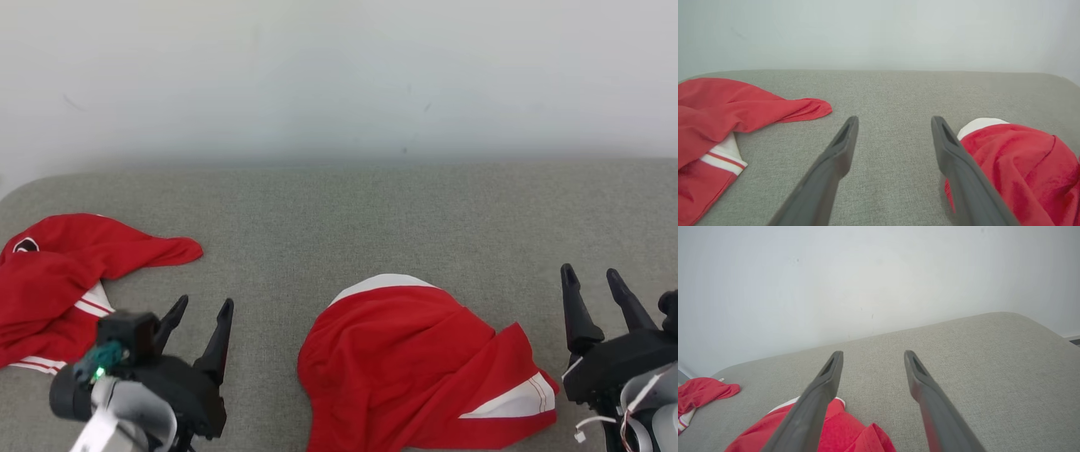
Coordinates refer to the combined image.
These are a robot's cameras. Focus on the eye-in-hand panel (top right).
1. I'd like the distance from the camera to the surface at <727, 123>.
approx. 22.6 cm
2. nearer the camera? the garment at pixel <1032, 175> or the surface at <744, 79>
the garment at pixel <1032, 175>
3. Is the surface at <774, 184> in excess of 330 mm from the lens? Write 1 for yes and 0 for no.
0
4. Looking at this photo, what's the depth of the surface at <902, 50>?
approx. 55.1 cm
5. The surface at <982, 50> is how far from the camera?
approx. 58.9 cm
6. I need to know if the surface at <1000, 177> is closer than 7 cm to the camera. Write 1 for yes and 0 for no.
0
